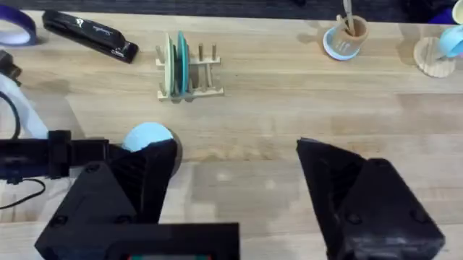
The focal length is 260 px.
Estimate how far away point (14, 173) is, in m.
0.353
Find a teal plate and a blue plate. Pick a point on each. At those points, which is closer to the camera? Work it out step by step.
Teal plate: pixel (182, 63), depth ≈ 41.7 cm
Blue plate: pixel (145, 136), depth ≈ 48.9 cm
Compare the depths: 41.7 < 48.9
Answer: teal plate
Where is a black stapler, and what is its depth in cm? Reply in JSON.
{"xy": [90, 32], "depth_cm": 47.7}
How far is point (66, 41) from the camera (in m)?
0.525
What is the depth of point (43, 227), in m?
0.439
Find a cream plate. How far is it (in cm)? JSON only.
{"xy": [168, 63], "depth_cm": 42.8}
